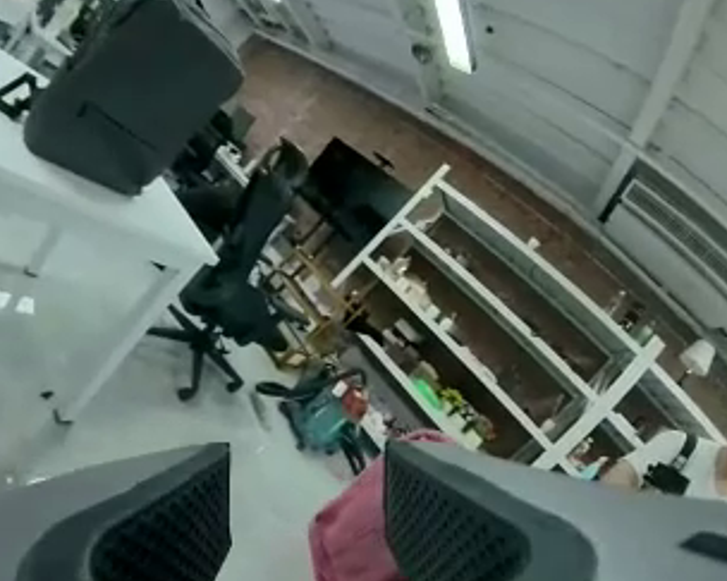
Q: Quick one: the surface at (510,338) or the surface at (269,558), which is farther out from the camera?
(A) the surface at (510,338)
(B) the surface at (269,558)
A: A
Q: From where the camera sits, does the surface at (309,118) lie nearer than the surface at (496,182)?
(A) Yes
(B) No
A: B
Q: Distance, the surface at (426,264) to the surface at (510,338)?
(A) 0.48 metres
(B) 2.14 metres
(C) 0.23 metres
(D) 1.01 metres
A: D
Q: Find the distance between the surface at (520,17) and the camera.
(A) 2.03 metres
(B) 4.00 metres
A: A
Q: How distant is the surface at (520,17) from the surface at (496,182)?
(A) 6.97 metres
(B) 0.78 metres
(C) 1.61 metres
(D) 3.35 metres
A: C
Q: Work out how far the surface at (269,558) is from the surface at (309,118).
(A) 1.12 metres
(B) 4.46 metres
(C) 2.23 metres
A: B
